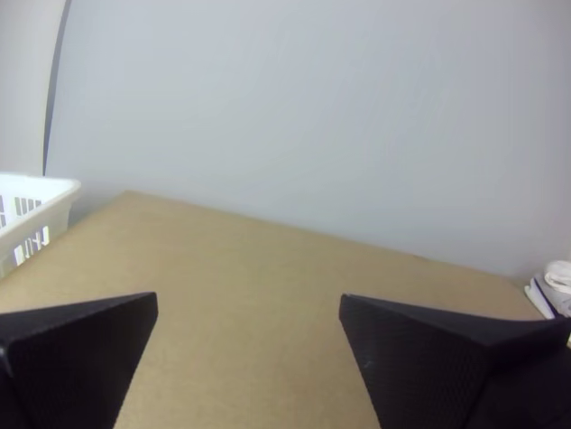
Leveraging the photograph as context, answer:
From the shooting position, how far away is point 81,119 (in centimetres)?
66.6

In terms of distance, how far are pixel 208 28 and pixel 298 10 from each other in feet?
0.681

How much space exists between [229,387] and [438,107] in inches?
29.12

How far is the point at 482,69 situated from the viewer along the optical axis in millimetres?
629

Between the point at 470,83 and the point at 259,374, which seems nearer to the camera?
the point at 259,374

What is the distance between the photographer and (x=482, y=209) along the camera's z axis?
760mm

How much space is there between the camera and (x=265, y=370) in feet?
0.746

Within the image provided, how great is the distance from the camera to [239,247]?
16.31 inches

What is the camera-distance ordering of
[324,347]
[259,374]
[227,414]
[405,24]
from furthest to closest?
[405,24] → [324,347] → [259,374] → [227,414]

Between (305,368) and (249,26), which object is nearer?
(305,368)

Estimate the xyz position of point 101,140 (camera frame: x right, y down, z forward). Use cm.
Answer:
(-46.9, -19.7, 68.7)

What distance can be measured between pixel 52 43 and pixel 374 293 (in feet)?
3.177

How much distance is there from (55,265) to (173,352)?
16.6cm

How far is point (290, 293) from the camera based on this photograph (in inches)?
13.56

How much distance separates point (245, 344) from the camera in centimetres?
25.0

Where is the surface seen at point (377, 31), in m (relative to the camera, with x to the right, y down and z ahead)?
(0.225, -0.421, 0.611)

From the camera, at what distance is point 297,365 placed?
243 mm

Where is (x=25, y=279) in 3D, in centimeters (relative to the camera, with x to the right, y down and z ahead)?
(-24.8, 6.2, 21.8)

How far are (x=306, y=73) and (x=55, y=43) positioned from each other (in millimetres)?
689

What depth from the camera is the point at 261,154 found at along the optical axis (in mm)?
710

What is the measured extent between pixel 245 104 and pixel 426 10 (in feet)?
1.694

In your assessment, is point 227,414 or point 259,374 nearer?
point 227,414

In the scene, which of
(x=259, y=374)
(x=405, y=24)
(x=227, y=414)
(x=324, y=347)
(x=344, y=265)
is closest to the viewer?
(x=227, y=414)
